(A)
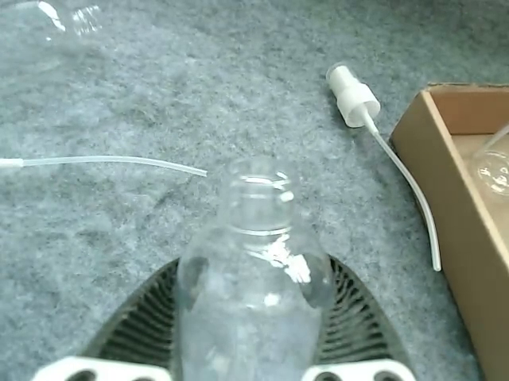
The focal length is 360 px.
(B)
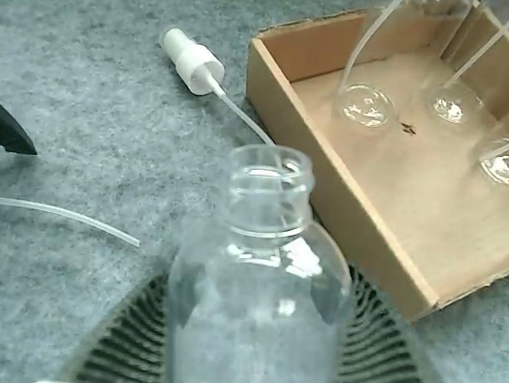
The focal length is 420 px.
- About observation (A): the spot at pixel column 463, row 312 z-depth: 7.0 in
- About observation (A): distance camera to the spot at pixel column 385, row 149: 8.3 in
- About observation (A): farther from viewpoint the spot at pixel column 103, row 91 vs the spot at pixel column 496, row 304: the spot at pixel column 103, row 91
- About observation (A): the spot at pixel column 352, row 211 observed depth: 7.9 in
